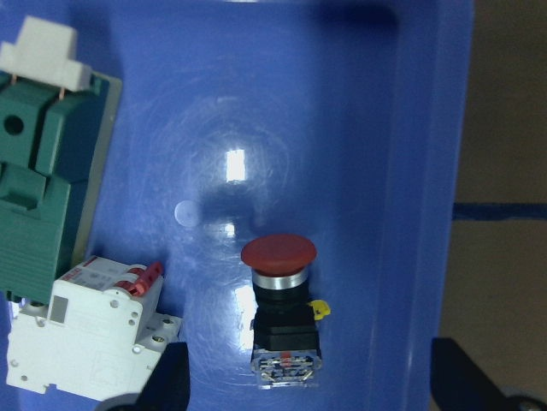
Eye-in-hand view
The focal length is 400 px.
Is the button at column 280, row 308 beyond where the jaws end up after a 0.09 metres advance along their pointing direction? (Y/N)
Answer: N.
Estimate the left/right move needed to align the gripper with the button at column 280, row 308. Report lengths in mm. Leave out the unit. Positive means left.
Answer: 10
